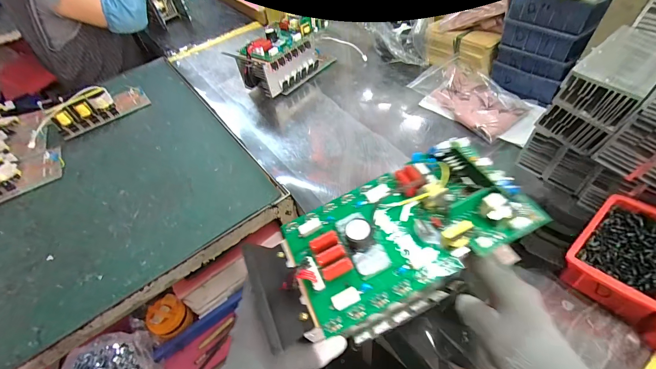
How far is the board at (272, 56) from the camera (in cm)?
75.2
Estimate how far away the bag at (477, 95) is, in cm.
64.7
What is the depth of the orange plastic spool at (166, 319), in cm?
75.3
